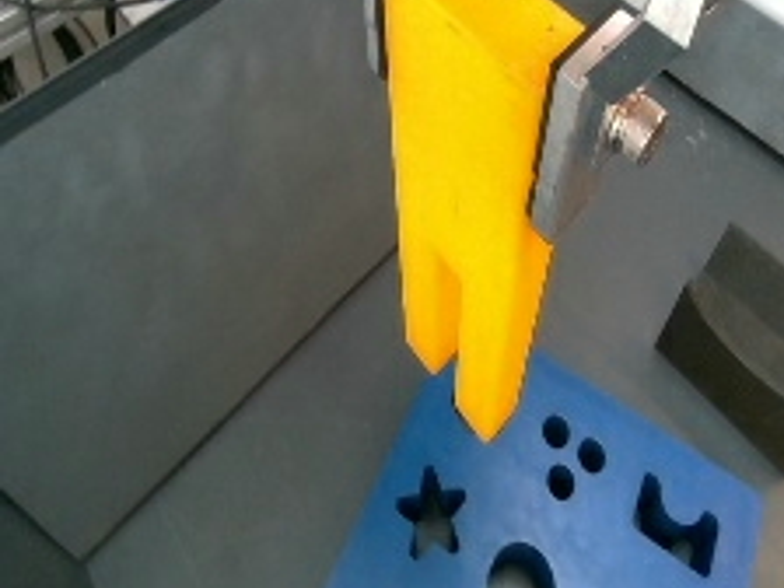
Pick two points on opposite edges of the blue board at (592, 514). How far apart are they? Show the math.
Physical span ≈ 25.9 cm
Edge pixels: (362, 514), (757, 514)
Span in the image = 757 − 362 = 395 px
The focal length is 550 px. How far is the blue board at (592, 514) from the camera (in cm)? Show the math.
Depth = focal length × physical span / span in the image = 550 × 25.9 / 395 = 36.1 cm
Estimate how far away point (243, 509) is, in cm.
40.8
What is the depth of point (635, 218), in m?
0.527
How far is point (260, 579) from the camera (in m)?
0.387
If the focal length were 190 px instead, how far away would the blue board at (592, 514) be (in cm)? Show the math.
Depth = focal length × physical span / span in the image = 190 × 25.9 / 395 = 12.5 cm
